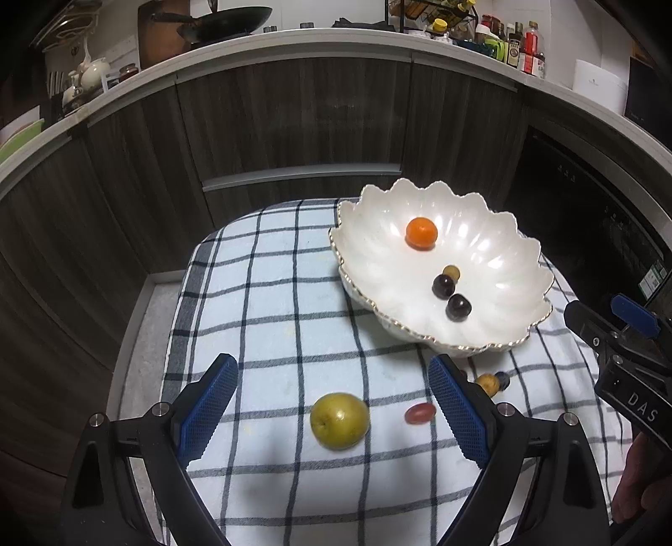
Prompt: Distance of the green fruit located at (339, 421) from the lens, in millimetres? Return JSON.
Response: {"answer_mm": 172}

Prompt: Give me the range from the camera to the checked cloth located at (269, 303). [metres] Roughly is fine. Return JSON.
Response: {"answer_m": 0.30}

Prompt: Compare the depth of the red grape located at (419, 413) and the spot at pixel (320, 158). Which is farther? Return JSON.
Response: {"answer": "spot at pixel (320, 158)"}

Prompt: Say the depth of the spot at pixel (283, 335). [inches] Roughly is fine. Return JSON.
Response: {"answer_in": 11}

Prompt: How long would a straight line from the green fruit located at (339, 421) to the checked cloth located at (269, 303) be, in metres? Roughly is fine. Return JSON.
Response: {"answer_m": 0.17}

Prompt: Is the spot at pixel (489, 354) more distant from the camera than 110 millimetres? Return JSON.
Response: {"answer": true}

